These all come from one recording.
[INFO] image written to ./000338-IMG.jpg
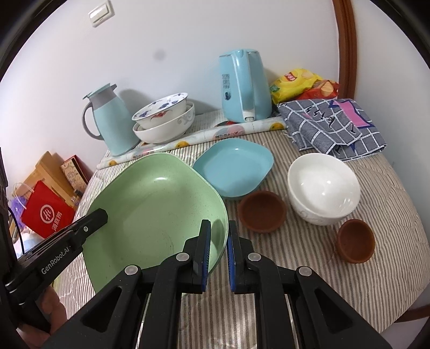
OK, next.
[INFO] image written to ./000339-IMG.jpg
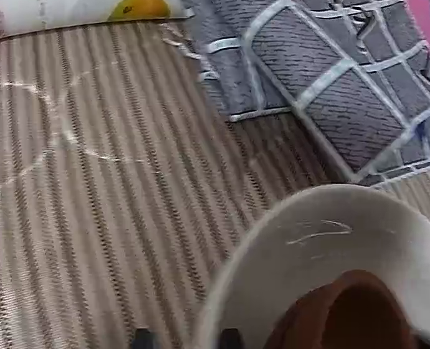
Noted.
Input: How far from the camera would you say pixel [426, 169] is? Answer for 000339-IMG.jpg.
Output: 248 mm
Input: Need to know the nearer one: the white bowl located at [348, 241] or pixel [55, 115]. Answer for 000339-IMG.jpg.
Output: the white bowl located at [348, 241]
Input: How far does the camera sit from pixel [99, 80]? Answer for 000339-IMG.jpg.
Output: 199 mm
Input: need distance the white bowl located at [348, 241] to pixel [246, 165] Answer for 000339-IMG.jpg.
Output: 71 mm
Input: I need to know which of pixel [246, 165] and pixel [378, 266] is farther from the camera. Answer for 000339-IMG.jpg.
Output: pixel [246, 165]
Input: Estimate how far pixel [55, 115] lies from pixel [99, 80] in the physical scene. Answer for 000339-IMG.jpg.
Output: 34 mm
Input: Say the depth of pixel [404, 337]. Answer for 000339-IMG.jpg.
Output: 121 mm
